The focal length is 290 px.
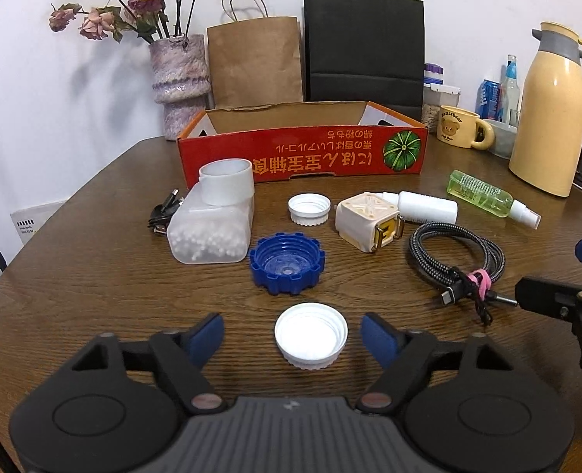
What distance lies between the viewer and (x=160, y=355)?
77mm

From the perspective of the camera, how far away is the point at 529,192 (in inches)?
13.96

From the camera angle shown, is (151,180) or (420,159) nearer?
(420,159)

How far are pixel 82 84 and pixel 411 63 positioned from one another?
85.3 centimetres

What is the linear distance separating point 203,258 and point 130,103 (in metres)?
0.659

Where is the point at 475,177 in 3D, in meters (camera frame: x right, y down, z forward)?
(0.297, -0.097, 0.391)

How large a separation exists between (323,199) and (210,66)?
503mm

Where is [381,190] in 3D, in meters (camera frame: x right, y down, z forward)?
(0.111, -0.058, 0.343)

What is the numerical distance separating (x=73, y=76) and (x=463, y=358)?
969mm

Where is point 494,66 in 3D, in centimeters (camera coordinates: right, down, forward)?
(58.8, -50.4, 57.6)

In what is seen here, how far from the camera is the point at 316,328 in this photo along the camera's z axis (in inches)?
6.24

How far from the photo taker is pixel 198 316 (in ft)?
0.612

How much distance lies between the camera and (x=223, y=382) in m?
0.145

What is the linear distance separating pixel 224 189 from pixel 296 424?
0.191m

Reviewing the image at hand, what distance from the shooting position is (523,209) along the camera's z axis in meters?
0.254

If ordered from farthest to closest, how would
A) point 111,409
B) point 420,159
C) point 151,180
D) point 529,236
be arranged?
point 151,180
point 420,159
point 529,236
point 111,409

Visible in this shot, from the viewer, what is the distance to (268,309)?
0.191 meters

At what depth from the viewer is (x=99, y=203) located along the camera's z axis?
1.169 feet

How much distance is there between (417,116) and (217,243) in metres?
0.565

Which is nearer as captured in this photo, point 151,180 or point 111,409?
point 111,409

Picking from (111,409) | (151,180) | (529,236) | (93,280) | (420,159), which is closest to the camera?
(111,409)

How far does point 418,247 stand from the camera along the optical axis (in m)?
0.220

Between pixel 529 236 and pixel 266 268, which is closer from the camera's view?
pixel 266 268
